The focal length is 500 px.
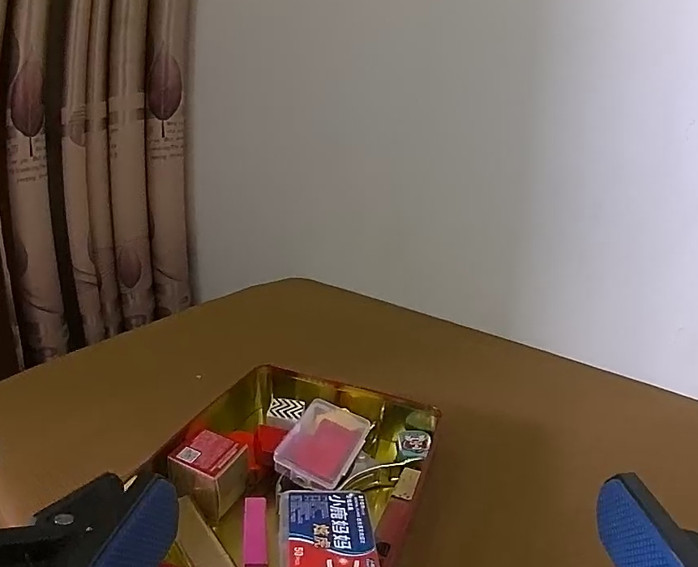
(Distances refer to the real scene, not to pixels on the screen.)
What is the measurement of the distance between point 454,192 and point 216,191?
1.746 feet

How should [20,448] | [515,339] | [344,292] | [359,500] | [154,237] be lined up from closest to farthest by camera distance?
[359,500] → [20,448] → [515,339] → [344,292] → [154,237]

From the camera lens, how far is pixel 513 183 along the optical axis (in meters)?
0.63

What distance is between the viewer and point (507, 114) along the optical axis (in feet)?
2.00

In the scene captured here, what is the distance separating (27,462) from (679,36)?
2.747 feet

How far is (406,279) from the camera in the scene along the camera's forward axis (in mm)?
767

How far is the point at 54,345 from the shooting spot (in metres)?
0.88

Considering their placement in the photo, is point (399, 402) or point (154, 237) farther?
point (154, 237)

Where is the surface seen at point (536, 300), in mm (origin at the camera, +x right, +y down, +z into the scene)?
(253, 21, 644)

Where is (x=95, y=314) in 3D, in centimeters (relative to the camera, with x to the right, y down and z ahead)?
(-53.0, 5.4, 94.7)

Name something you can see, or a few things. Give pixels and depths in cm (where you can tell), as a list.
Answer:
- patterned curtain (92,122): 85.8 cm
- red box (206,452): 34.4 cm
- brown table (674,511)
- pink block (254,535): 29.5 cm
- red card (323,452): 36.1 cm

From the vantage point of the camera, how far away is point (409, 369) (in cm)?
60.5

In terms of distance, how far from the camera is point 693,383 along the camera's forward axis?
0.52 metres

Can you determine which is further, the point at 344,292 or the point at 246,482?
the point at 344,292

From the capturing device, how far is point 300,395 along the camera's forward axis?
46.2cm

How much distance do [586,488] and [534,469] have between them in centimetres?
5.5

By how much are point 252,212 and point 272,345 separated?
375mm

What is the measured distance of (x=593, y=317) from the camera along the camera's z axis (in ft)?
1.96
